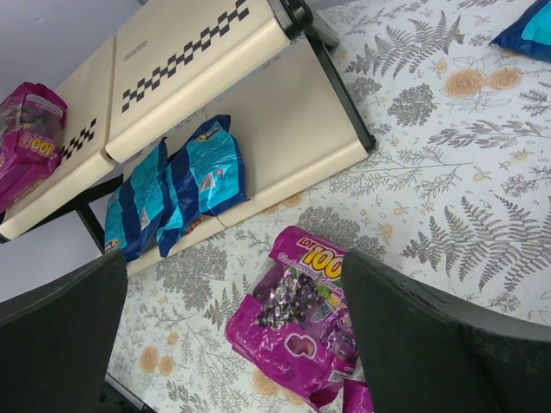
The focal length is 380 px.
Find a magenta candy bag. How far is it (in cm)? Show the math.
Pixel: (289, 327)
Edge pixels: (272, 379), (345, 252)
Size in pixels = √((345 − 272)² + (379 − 252)²) = 146 px
Physical size ≈ 15.3 cm
Depth = focal length × physical size / size in pixels = 380 × 15.3 / 146 = 39.8 cm
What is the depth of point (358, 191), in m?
0.475
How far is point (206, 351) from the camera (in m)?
0.520
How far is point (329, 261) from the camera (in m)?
0.390
